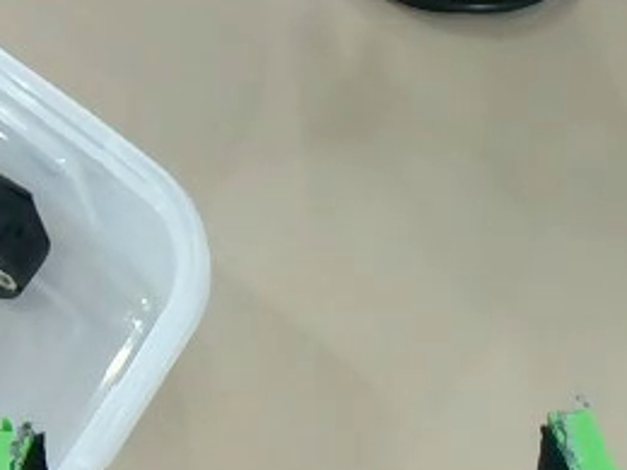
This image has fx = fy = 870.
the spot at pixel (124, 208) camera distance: 282mm
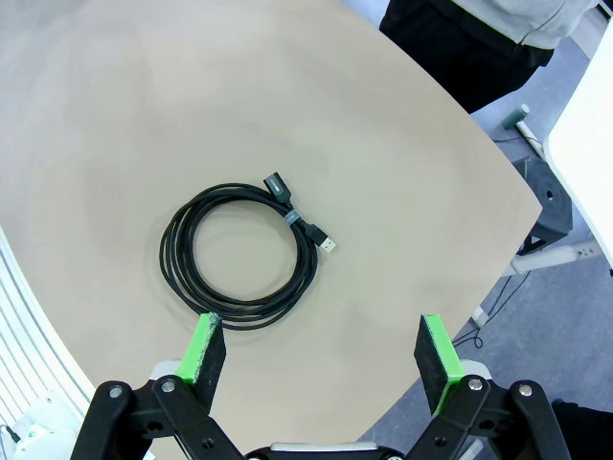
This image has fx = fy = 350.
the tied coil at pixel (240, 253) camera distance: 365mm
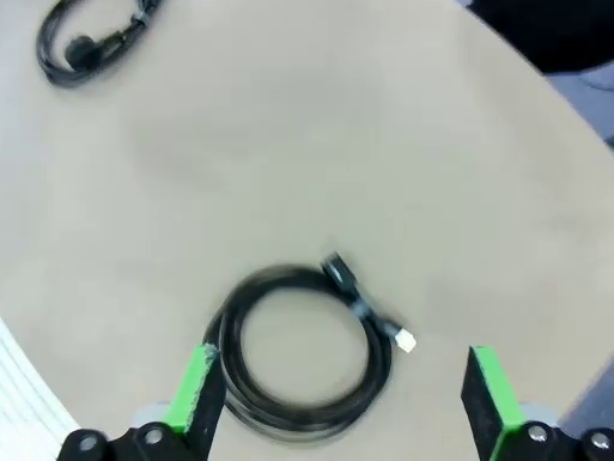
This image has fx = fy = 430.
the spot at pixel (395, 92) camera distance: 395mm
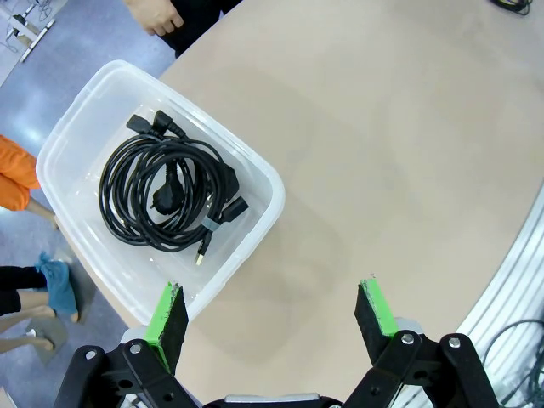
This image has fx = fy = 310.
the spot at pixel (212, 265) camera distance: 399mm
